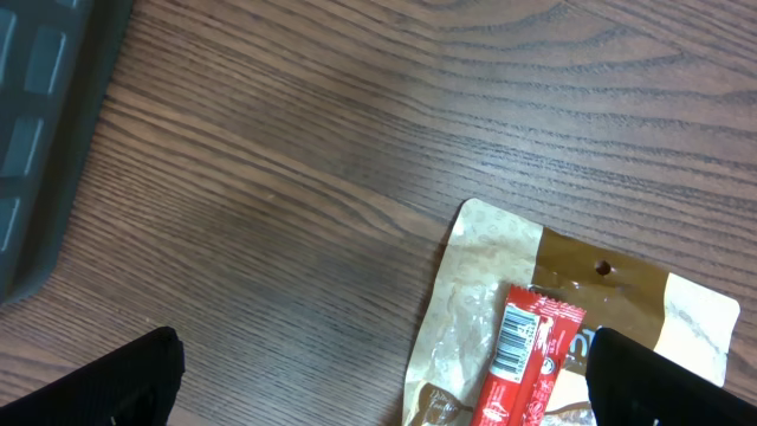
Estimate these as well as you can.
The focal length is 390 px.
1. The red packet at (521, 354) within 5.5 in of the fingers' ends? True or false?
True.
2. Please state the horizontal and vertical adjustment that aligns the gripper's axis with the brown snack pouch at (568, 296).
To line the gripper up with the brown snack pouch at (568, 296) in its own frame, it should move 9.2 cm to the right and 4.5 cm down.
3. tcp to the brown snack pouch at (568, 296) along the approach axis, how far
Along the tool axis, the brown snack pouch at (568, 296) sits beyond the tool tip by 7.8 cm.
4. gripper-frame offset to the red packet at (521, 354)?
The hand-frame displacement from the fingertips to the red packet at (521, 354) is 6.4 cm to the right, 6.1 cm down and 5.7 cm forward.
